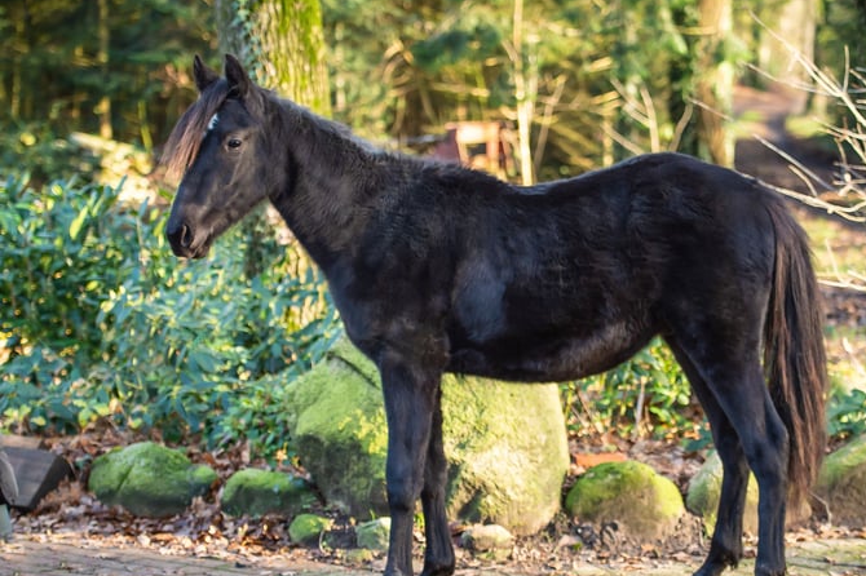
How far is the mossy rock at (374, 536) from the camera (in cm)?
576.2
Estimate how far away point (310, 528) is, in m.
5.953
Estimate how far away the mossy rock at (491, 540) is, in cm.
571.1
